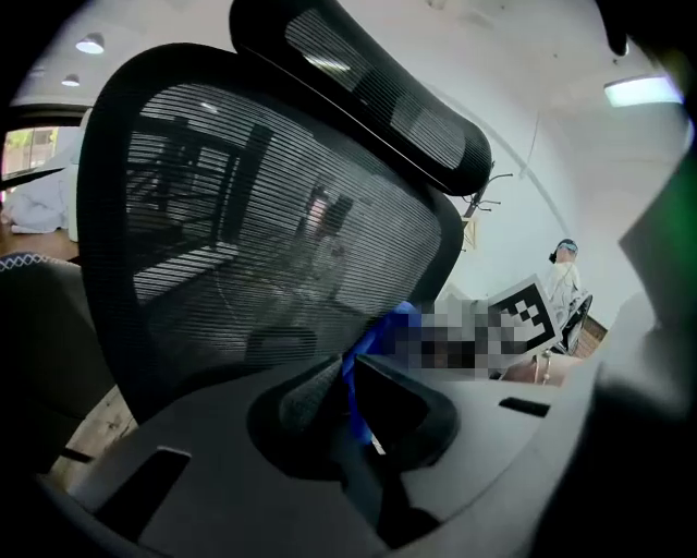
Work out how far the spot at <463, 275> is from the camera's viewpoint.
about 4.5 feet
How far off is the spot at <234, 280> from whoever took this picture?
about 0.5 feet
What is the depth value of the spot at <399, 246>?
about 0.8 feet
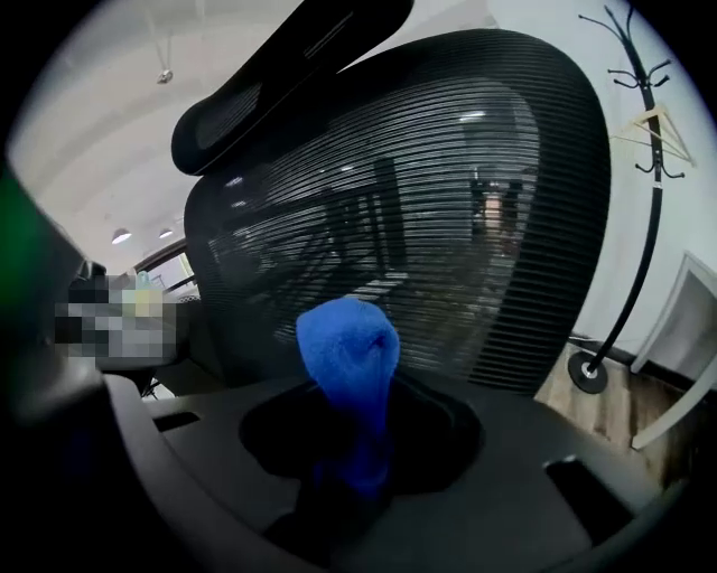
Work out how far the spot at <213, 195> is from the camera's viewpoint.
about 0.6 feet
How far off is the spot at <254, 146> from whoever took this picture?
about 0.5 feet
What is the depth value of the spot at <239, 160>?
about 0.5 feet
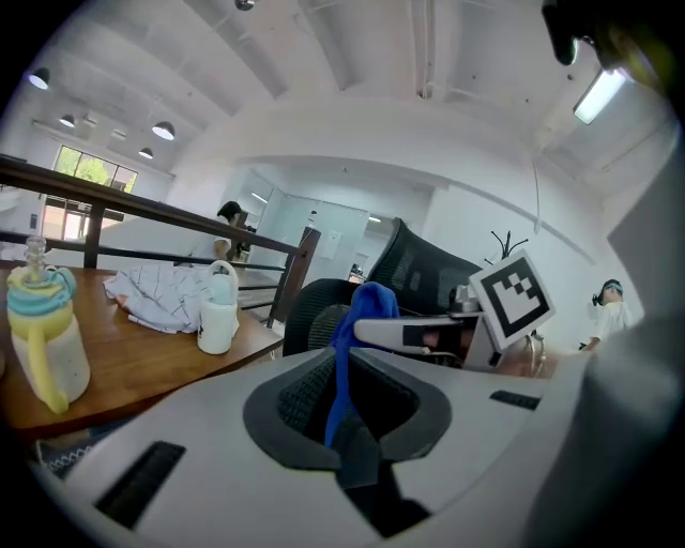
Work out how far the spot at <379, 202> is from the camera's viewpoint.
about 11.1 feet
How far off is the spot at <378, 311> from whoever took this picture?
about 0.6 feet
What is the depth value of the spot at <334, 303>?
about 0.8 feet
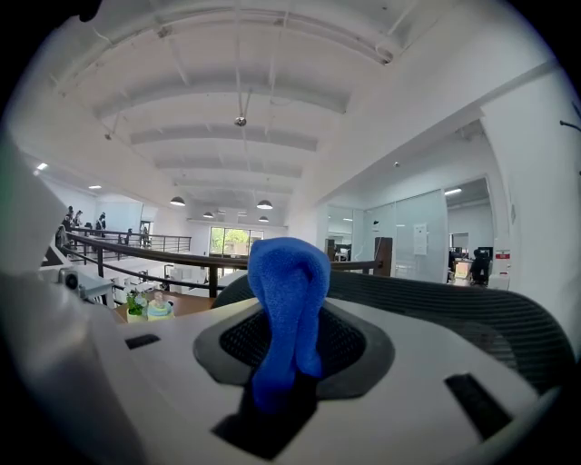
Work out how far the spot at <304, 134> is from the camera's viewpoint.
about 9.9 feet
How far off is the spot at <230, 142> from whoever took this picture?
about 10.4 feet
What is the depth value of the spot at <190, 135>?
about 8.7 feet
